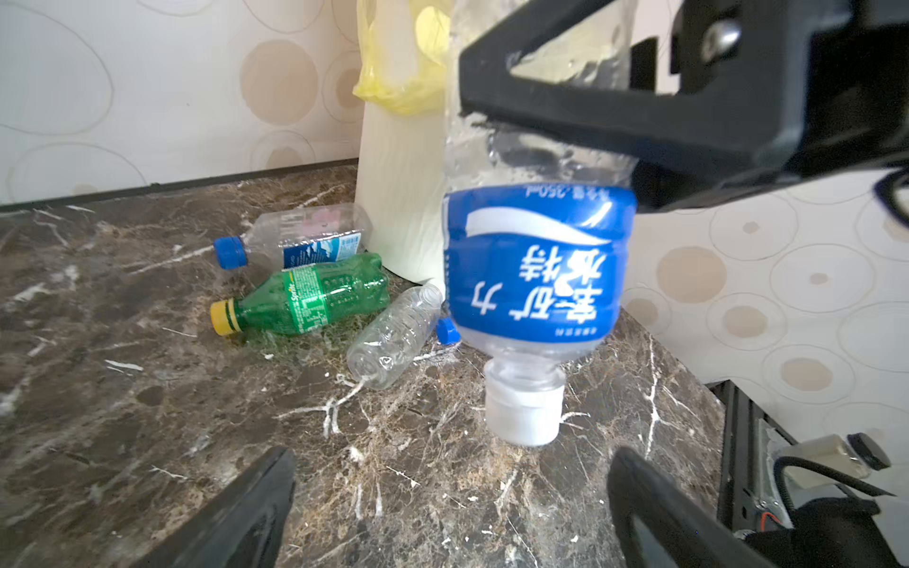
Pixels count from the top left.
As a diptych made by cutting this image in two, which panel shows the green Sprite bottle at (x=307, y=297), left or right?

Left.

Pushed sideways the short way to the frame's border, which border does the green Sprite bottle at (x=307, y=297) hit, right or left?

Left.

